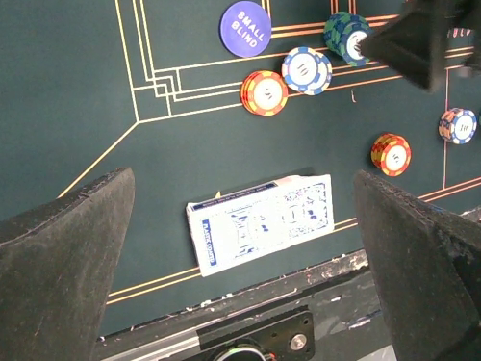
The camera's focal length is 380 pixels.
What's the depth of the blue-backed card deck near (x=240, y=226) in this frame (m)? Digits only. 0.349
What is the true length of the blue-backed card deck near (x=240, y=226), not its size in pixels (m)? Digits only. 0.142
